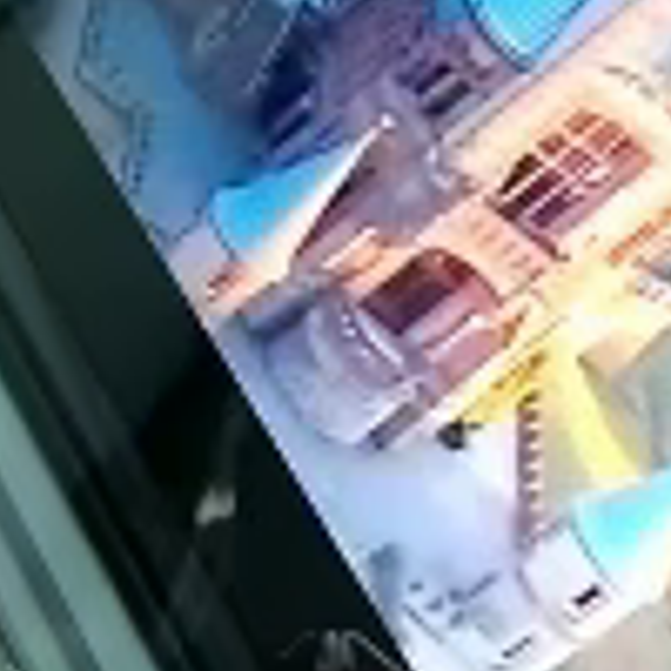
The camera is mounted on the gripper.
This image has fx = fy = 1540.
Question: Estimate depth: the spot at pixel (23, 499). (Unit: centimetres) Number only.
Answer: 47.2

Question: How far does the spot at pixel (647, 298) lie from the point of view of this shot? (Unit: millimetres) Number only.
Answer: 416

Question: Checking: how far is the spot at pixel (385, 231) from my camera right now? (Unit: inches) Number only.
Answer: 17.8

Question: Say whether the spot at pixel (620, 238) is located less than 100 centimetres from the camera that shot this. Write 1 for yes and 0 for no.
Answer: 1

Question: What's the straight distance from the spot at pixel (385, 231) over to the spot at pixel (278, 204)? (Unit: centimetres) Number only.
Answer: 3.7

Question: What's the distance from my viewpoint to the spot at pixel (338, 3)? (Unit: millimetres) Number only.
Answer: 486

